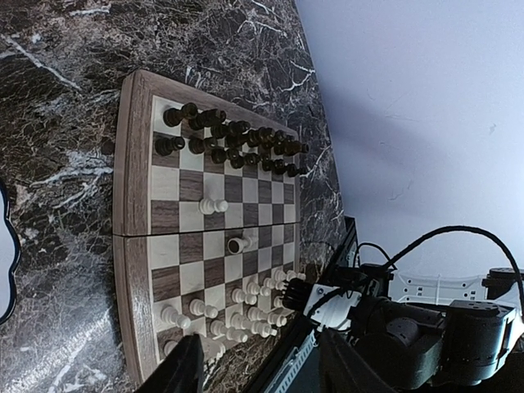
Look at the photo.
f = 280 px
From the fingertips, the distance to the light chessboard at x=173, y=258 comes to 16.7 centimetres.
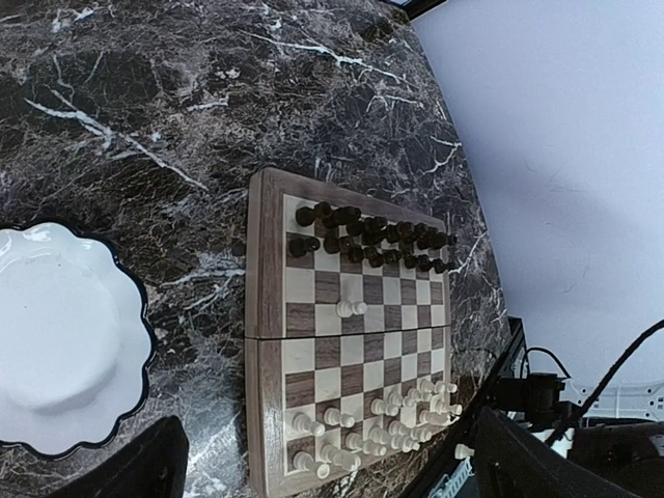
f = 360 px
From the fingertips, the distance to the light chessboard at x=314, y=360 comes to 20.9 centimetres.
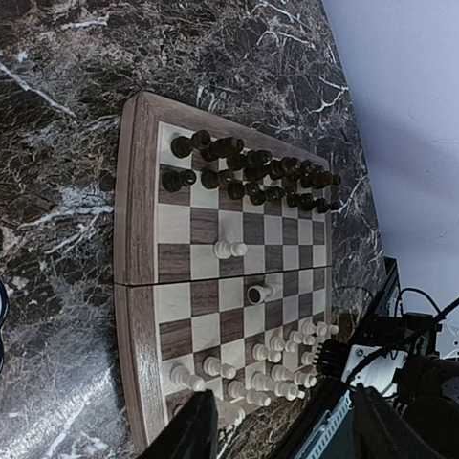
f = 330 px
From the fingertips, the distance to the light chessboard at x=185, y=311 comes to 16.8 centimetres.
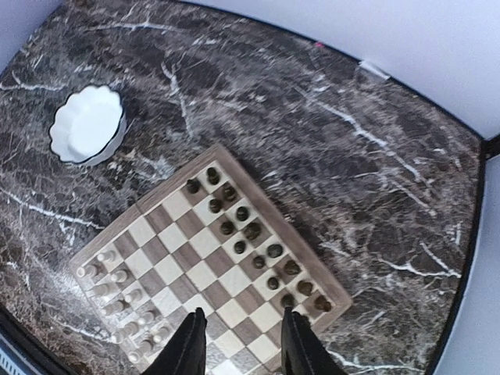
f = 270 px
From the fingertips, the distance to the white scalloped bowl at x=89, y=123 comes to 42.8 centimetres.
